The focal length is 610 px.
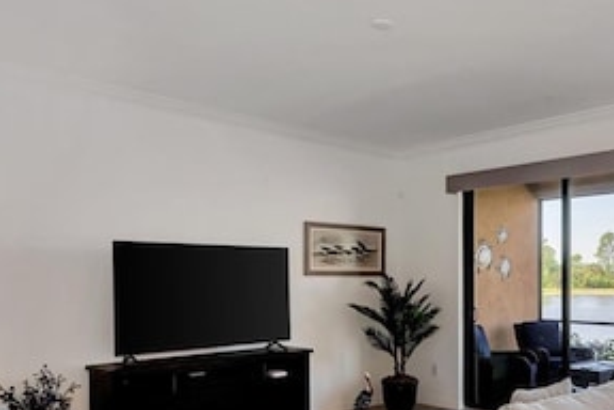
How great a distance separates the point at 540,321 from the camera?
5.40m

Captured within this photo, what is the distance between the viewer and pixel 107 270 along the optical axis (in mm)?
4978

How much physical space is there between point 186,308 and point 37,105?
170 cm

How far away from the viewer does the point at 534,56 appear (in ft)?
12.3

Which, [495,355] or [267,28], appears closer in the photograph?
[267,28]

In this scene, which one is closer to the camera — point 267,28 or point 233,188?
point 267,28

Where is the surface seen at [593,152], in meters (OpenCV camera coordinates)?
(2.41, -0.46, 4.80)

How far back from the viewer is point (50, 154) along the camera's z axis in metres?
4.86

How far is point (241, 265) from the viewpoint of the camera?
5.22 metres

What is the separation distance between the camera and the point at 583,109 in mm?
4757

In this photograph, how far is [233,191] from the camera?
222 inches

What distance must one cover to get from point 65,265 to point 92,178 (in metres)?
0.66

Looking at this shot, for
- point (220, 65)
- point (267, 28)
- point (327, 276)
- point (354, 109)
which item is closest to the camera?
point (267, 28)

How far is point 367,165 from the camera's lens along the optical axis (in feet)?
21.4

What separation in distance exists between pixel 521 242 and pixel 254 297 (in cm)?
258

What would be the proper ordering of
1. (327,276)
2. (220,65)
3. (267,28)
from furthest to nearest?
(327,276) > (220,65) > (267,28)

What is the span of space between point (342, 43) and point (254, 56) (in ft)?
2.03

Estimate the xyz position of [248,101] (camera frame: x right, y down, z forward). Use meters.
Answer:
(-0.40, -0.78, 5.14)

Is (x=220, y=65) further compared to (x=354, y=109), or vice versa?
(x=354, y=109)

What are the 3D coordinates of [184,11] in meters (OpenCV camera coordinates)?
(-0.58, -0.98, 3.56)

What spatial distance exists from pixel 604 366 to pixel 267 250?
3116 millimetres

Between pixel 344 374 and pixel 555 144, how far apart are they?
3.05 metres

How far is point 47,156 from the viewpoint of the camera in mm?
4844
